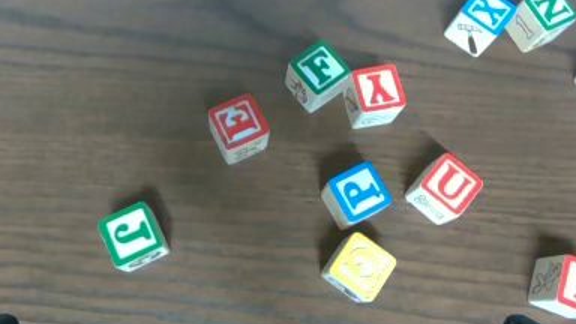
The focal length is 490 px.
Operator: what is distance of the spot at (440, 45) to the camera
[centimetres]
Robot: It's about 36.9 centimetres away.
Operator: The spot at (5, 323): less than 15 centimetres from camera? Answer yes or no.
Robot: Yes
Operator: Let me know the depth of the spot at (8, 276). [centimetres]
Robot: Depth: 29.1 centimetres.
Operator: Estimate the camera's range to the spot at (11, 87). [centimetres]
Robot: Approximately 32.6 centimetres.
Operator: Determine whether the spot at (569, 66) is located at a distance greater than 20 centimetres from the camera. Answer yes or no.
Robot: Yes
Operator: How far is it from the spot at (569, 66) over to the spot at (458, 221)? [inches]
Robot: Close to 6.0 inches.
